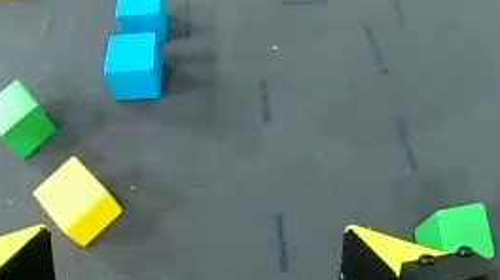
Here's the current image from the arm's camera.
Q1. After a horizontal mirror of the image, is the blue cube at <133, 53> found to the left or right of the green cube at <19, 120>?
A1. Left

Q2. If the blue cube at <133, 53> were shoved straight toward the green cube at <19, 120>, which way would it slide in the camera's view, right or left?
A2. Left

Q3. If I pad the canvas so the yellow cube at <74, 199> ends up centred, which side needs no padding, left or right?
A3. Right

